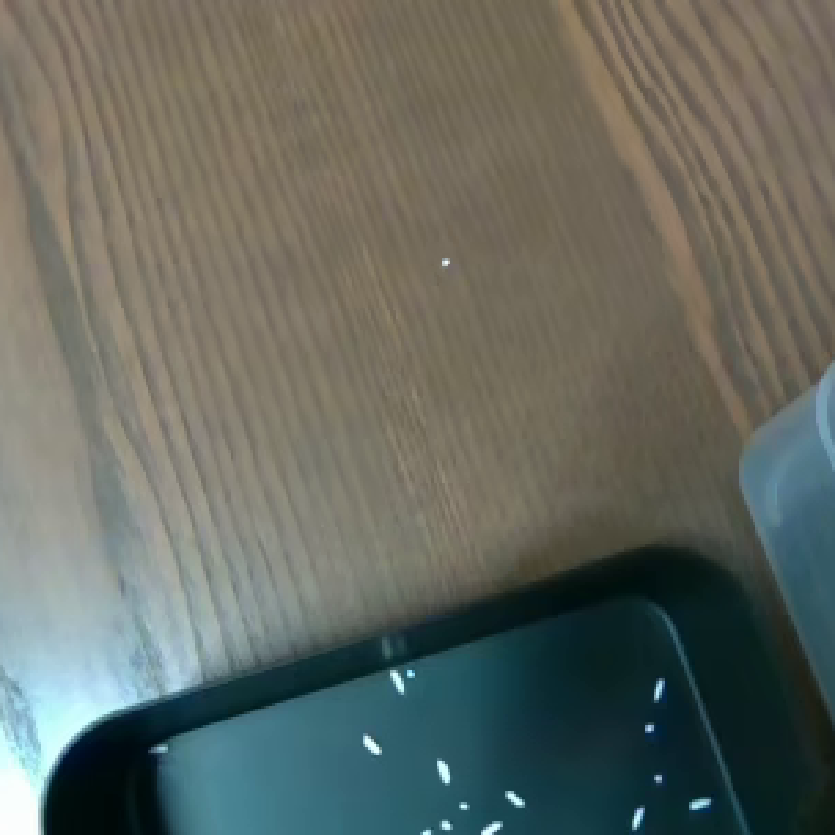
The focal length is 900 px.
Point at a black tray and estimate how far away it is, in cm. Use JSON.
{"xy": [226, 784], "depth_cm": 25.7}
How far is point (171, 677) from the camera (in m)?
0.265
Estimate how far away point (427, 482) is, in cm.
27.5
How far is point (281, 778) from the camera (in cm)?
25.8
